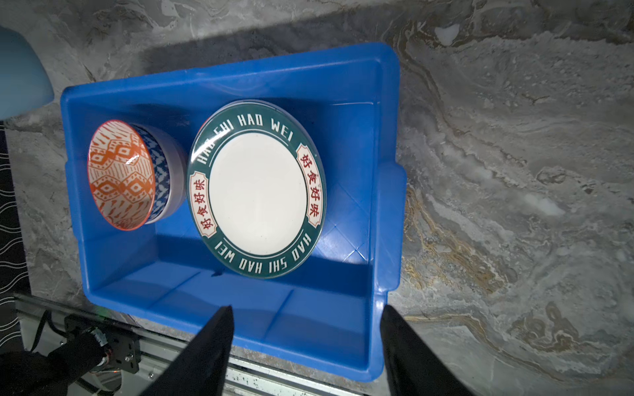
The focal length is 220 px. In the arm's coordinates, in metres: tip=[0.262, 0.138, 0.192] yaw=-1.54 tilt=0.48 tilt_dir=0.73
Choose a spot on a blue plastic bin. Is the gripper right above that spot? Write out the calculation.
Blue plastic bin: pixel (307, 315)
Going straight down, the gripper lands at: (352, 221)
Error right in the picture ~ -0.041 m
Error up in the picture ~ -0.090 m
Picture right, in the arm's axes = (cos(yaw), sin(yaw)) = (cos(-1.54), sin(-1.54)) = (0.031, -1.000)
Picture up, in the arm's axes = (-sin(yaw), cos(yaw)) = (1.000, 0.031)
Move = error right * picture right + error up * picture up = -0.041 * (0.031, -1.000) + (-0.090) * (1.000, 0.031) = (-0.091, 0.038) m
New position = tip + move = (0.262, 0.138) + (-0.091, 0.038) = (0.171, 0.176) m
Distance to move = sqrt((-0.091)**2 + 0.038**2) = 0.099 m
Lined up (within 0.02 m)? 0.099 >= 0.02, so no
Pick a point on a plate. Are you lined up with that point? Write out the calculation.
Plate: pixel (256, 183)
Going straight down, the gripper lands at: (352, 221)
Error right in the picture ~ -0.105 m
Error up in the picture ~ 0.043 m
Picture right, in the arm's axes = (cos(yaw), sin(yaw)) = (cos(-1.54), sin(-1.54)) = (0.031, -1.000)
Picture up, in the arm's axes = (-sin(yaw), cos(yaw)) = (1.000, 0.031)
Move = error right * picture right + error up * picture up = -0.105 * (0.031, -1.000) + 0.043 * (1.000, 0.031) = (0.040, 0.106) m
New position = tip + move = (0.262, 0.138) + (0.040, 0.106) = (0.302, 0.244) m
Distance to move = sqrt(0.040**2 + 0.106**2) = 0.113 m
Lined up (within 0.02 m)? 0.113 >= 0.02, so no
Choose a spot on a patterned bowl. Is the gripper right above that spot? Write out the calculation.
Patterned bowl: pixel (135, 155)
Going straight down, the gripper lands at: (352, 221)
Error right in the picture ~ -0.277 m
Error up in the picture ~ 0.075 m
Picture right, in the arm's axes = (cos(yaw), sin(yaw)) = (cos(-1.54), sin(-1.54)) = (0.031, -1.000)
Picture up, in the arm's axes = (-sin(yaw), cos(yaw)) = (1.000, 0.031)
Move = error right * picture right + error up * picture up = -0.277 * (0.031, -1.000) + 0.075 * (1.000, 0.031) = (0.066, 0.279) m
New position = tip + move = (0.262, 0.138) + (0.066, 0.279) = (0.328, 0.417) m
Distance to move = sqrt(0.066**2 + 0.279**2) = 0.287 m
Lined up (within 0.02 m)? 0.287 >= 0.02, so no
